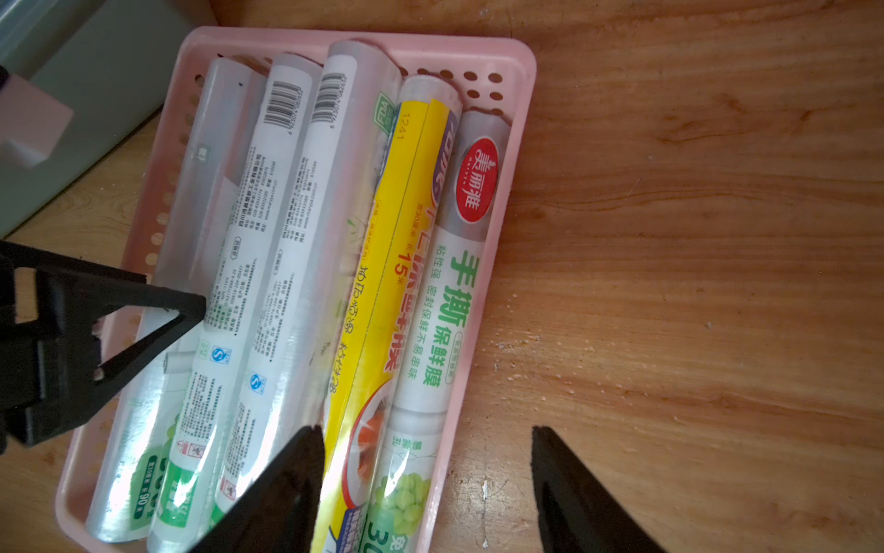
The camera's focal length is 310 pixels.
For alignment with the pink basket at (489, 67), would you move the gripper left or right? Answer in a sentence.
The side of the gripper that the pink basket is on is the right.
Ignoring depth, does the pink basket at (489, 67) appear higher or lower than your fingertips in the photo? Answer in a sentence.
In the photo, the pink basket at (489, 67) appears higher than the fingertips.
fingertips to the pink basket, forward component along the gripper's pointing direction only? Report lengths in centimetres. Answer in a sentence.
Along where the gripper points, the separation between its tips and the pink basket is 14 cm.
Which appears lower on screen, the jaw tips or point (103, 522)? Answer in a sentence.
Point (103, 522) is lower in the image.
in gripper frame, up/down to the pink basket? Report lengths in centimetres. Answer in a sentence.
Relative to where the jaws point in the wrist view, the pink basket is 11 cm up.
